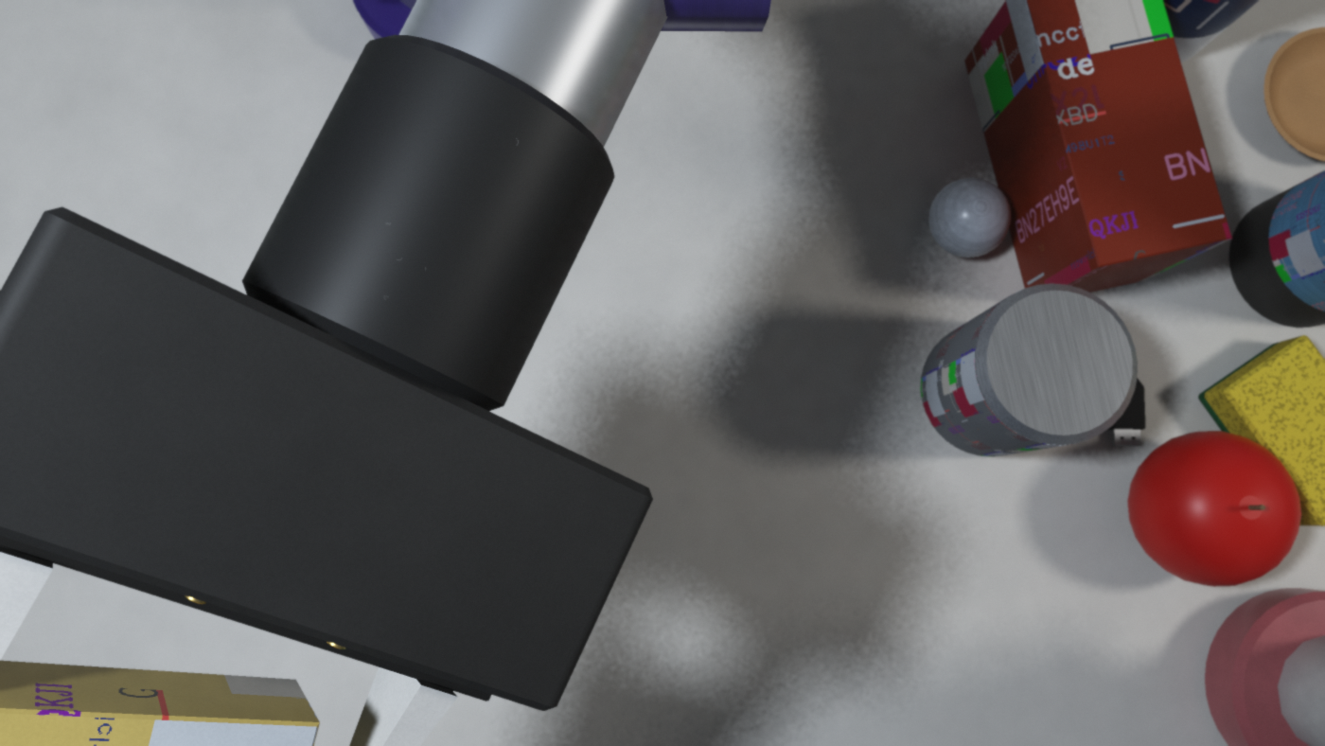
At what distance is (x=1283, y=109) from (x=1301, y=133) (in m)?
0.02

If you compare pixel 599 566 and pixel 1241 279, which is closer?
pixel 599 566

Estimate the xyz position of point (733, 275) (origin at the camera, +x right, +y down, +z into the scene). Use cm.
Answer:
(3.9, -5.4, 60.2)

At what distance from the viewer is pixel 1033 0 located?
1.718 feet

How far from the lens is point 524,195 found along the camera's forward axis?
0.819 ft

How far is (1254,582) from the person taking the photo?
0.58m

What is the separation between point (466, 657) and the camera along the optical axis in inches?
10.34

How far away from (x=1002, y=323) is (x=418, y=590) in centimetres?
32.4

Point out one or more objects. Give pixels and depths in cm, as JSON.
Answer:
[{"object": "box", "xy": [1094, 141], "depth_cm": 51.5}, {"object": "sponge", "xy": [1280, 414], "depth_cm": 56.4}]

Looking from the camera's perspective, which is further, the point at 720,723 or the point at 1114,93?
the point at 720,723

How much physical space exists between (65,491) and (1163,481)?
1.602 ft

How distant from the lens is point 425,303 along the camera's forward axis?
0.791 ft

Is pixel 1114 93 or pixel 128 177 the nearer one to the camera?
pixel 1114 93

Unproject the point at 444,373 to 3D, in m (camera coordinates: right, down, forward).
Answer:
(-0.050, 0.000, 0.246)

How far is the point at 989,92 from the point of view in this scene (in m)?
0.59

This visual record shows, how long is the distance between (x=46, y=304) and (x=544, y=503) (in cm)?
11.7

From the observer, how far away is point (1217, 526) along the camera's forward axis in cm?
51.7

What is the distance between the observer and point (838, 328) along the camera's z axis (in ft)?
1.97
